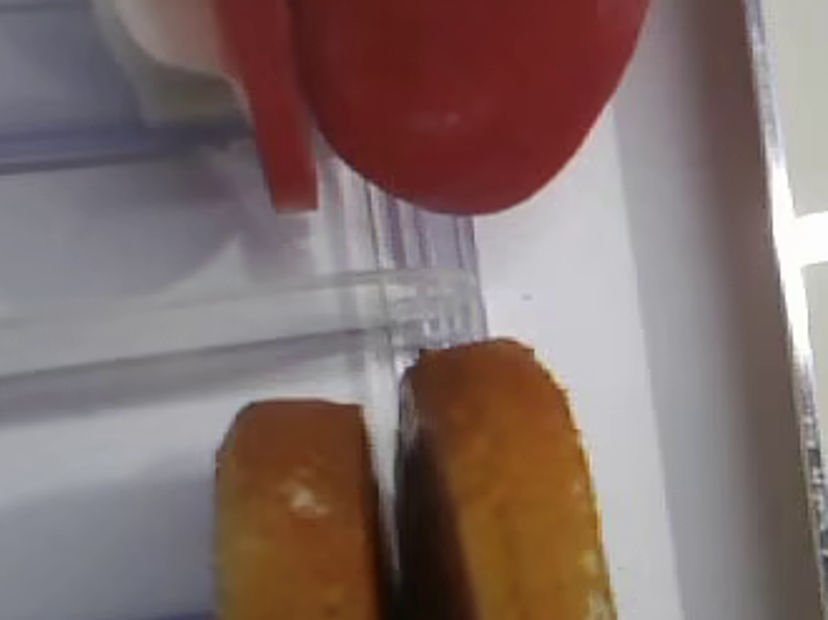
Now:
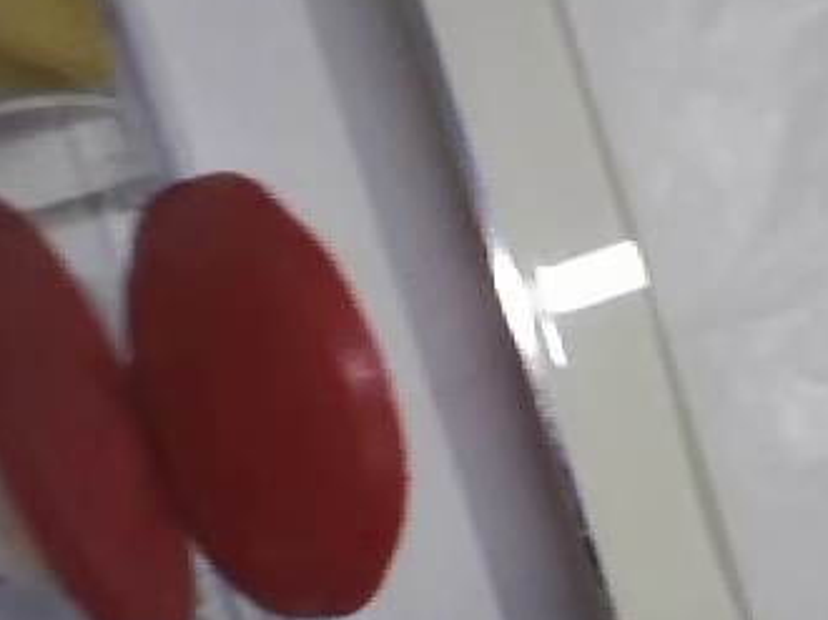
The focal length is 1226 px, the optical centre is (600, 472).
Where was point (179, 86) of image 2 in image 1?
out of view
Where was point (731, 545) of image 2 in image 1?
out of view
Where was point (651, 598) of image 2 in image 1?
[821, 320]
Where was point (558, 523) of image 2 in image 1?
[728, 220]
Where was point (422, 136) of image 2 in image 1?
out of view
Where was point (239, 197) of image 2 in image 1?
out of view
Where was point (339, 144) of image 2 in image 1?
out of view
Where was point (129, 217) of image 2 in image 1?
out of view
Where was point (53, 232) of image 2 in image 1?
out of view
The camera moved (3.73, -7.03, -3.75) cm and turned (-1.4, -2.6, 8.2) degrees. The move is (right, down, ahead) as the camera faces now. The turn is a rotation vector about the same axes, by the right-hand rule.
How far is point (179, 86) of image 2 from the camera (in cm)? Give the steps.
Same point in image 1: out of view, so can't triangulate
Estimated depth ~ 26.2 cm
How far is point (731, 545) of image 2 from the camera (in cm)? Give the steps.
Same point in image 1: out of view, so can't triangulate
Estimated depth ~ 27.7 cm
